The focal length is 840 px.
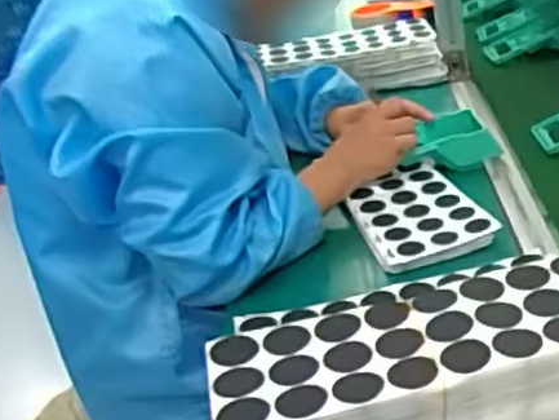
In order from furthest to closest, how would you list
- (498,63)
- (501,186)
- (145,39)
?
(498,63) > (501,186) > (145,39)

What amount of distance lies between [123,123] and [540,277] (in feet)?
1.318

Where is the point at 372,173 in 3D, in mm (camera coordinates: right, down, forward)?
(110, -43, 996)

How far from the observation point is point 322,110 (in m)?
1.124

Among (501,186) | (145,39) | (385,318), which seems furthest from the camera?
(501,186)

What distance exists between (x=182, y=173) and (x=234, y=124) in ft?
0.244

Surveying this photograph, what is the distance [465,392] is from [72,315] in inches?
19.80

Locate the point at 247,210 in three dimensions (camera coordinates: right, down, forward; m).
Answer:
(-0.030, 0.001, 0.863)

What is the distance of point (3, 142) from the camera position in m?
0.895

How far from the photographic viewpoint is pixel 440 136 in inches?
41.08

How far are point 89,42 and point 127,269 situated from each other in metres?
0.218

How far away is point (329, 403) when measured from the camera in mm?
542

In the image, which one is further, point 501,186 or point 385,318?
point 501,186

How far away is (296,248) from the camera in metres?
0.883

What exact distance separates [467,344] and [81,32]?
1.536ft

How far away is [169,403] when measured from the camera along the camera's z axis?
0.923 m

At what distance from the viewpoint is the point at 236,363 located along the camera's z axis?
1.987ft

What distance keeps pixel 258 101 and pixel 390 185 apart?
177mm

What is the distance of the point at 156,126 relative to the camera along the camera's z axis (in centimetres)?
81.5

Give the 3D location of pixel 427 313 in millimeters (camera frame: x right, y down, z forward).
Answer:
(108, 76, 606)

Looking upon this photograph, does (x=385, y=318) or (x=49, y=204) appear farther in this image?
(x=49, y=204)

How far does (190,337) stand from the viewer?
877 mm

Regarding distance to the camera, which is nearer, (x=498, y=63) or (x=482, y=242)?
(x=482, y=242)
